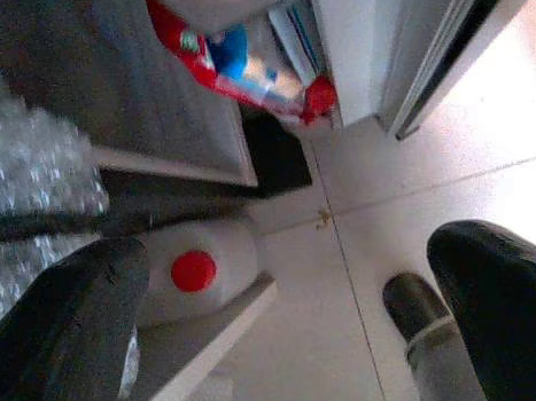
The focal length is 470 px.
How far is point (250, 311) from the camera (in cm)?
54.9
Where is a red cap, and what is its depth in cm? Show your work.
Position in the image: (194, 272)
Endpoints: (171, 271), (216, 271)
Size in the image = 216 - 171 = 45 px
True size ~ 4.8 cm
Depth = focal length * true size / size in the image = 470 * 4.8 / 45 = 50.1 cm
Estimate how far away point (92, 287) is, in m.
0.07
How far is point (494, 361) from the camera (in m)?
0.08
